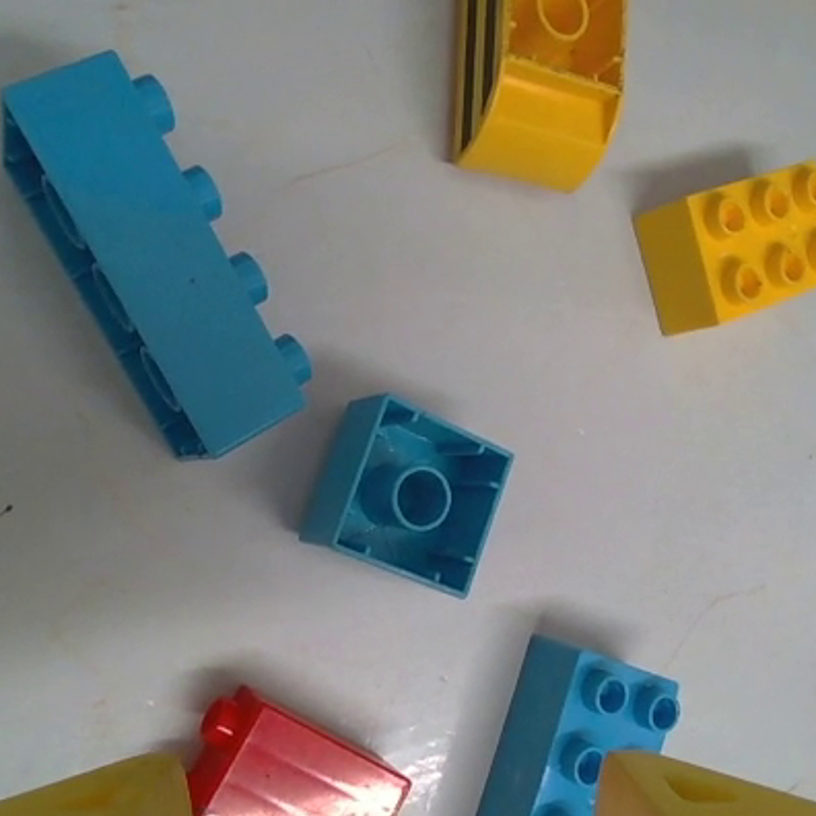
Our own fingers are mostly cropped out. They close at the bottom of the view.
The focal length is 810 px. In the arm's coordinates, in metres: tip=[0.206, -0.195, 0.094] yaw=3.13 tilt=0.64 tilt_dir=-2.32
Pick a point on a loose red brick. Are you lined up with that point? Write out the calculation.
Loose red brick: at (301, 800)
Going straight down, the gripper lands at: (218, 671)
Offset right in the picture: about 0.012 m
Offset up in the picture: about -0.024 m
Picture right, in the arm's axes = (cos(yaw), sin(yaw)) = (cos(3.13), sin(3.13)) = (-1.000, 0.012)
Picture up, in the arm's axes = (-sin(yaw), cos(yaw)) = (-0.012, -1.000)
Move = offset right * picture right + offset up * picture up = 0.012 * (-1.000, 0.012) + (-0.024) * (-0.012, -1.000) = (-0.012, 0.024) m
Target = tip + move = (0.206, -0.195) + (-0.012, 0.024) = (0.194, -0.171) m
Distance to move = sqrt((-0.012)^2 + 0.024^2) = 0.027 m
Lined up (within 0.02 m)? 0.027 >= 0.02, so no
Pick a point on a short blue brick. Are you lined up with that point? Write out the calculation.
Short blue brick: at (567, 814)
Going straight down, the gripper lands at: (218, 671)
Offset right in the picture: about 0.070 m
Offset up in the picture: about -0.034 m
Picture right, in the arm's axes = (cos(yaw), sin(yaw)) = (cos(3.13), sin(3.13)) = (-1.000, 0.012)
Picture up, in the arm's axes = (-sin(yaw), cos(yaw)) = (-0.012, -1.000)
Move = offset right * picture right + offset up * picture up = 0.070 * (-1.000, 0.012) + (-0.034) * (-0.012, -1.000) = (-0.070, 0.035) m
Target = tip + move = (0.206, -0.195) + (-0.070, 0.035) = (0.136, -0.160) m
Distance to move = sqrt((-0.070)^2 + 0.035^2) = 0.078 m
Lined up (within 0.02 m)? 0.078 >= 0.02, so no
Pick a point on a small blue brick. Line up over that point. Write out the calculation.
Small blue brick: at (404, 495)
Going straight down, the gripper lands at: (218, 671)
Offset right in the picture: about 0.035 m
Offset up in the picture: about 0.035 m
Picture right, in the arm's axes = (cos(yaw), sin(yaw)) = (cos(3.13), sin(3.13)) = (-1.000, 0.012)
Picture up, in the arm's axes = (-sin(yaw), cos(yaw)) = (-0.012, -1.000)
Move = offset right * picture right + offset up * picture up = 0.035 * (-1.000, 0.012) + 0.035 * (-0.012, -1.000) = (-0.035, -0.035) m
Target = tip + move = (0.206, -0.195) + (-0.035, -0.035) = (0.171, -0.230) m
Distance to move = sqrt((-0.035)^2 + (-0.035)^2) = 0.049 m
Lined up before moving (within 0.02 m)? 0.049 >= 0.02, so no
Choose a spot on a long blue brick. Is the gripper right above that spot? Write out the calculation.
Long blue brick: at (151, 289)
Going straight down, the gripper lands at: (218, 671)
Offset right in the picture: about -0.019 m
Offset up in the picture: about 0.068 m
Picture right, in the arm's axes = (cos(yaw), sin(yaw)) = (cos(3.13), sin(3.13)) = (-1.000, 0.012)
Picture up, in the arm's axes = (-sin(yaw), cos(yaw)) = (-0.012, -1.000)
Move = offset right * picture right + offset up * picture up = -0.019 * (-1.000, 0.012) + 0.068 * (-0.012, -1.000) = (0.018, -0.068) m
Target = tip + move = (0.206, -0.195) + (0.018, -0.068) = (0.224, -0.263) m
Distance to move = sqrt(0.018^2 + (-0.068)^2) = 0.070 m
Lined up (within 0.02 m)? 0.070 >= 0.02, so no
